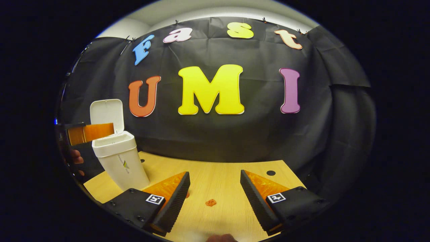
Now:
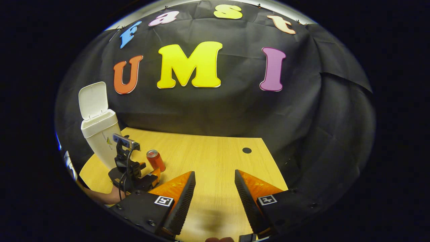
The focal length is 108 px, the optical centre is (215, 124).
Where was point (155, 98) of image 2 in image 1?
[176, 124]
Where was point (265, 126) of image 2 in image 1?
[287, 148]
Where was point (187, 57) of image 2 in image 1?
[209, 81]
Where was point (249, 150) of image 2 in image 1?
[273, 173]
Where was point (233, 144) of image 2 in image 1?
[256, 169]
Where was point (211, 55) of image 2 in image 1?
[233, 80]
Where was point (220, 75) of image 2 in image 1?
[243, 100]
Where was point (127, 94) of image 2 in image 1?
[145, 117]
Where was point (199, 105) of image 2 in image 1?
[223, 132]
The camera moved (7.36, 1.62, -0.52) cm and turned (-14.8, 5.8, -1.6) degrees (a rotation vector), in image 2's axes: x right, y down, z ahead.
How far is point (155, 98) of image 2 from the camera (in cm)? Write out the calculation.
Same point in image 1: (176, 124)
Lens distortion: too large to triangulate
Depth by eye ≈ 57.4 cm
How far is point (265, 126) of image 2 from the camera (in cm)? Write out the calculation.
Same point in image 1: (287, 148)
Lens distortion: too large to triangulate
Depth by eye ≈ 65.8 cm
